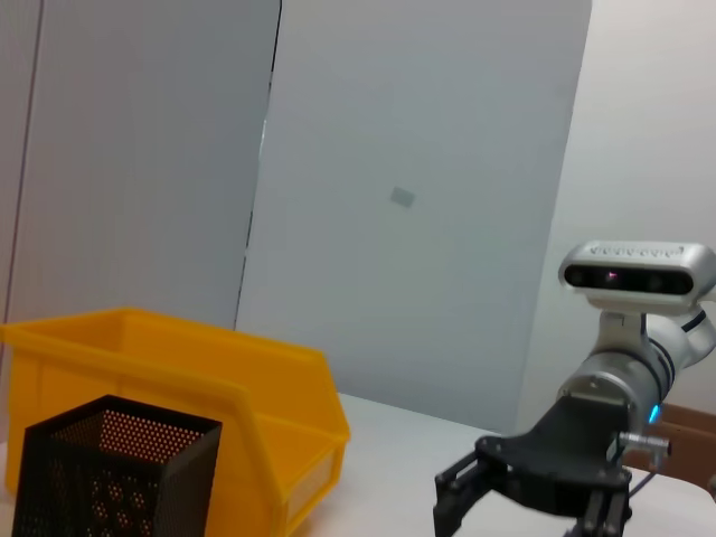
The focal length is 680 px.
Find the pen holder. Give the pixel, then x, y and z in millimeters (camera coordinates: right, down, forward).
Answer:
(113, 476), at (-107, 93, 312)

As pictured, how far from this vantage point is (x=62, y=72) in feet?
1.835

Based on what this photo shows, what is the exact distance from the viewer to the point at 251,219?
0.925 meters

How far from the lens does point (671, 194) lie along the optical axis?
100.76 inches

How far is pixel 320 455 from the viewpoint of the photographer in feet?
1.590

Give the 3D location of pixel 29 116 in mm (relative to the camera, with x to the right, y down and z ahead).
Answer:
(-249, -120, 534)

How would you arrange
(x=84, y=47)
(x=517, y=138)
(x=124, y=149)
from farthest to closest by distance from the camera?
(x=517, y=138), (x=124, y=149), (x=84, y=47)

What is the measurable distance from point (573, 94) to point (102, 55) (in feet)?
1.952

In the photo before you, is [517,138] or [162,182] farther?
[517,138]

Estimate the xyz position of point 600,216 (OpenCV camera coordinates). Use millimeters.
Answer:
(952, -210, 2619)

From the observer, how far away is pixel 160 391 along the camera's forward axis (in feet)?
1.402

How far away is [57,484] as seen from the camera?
0.317 meters

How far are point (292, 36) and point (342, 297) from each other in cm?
35.5

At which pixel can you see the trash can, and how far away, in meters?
[179,375], 0.419 meters

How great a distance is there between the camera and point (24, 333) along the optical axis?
453 millimetres

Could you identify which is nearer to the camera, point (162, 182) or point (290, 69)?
point (162, 182)

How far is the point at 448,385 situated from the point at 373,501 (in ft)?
1.261

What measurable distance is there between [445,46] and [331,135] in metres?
0.190

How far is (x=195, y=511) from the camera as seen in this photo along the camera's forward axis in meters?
0.359
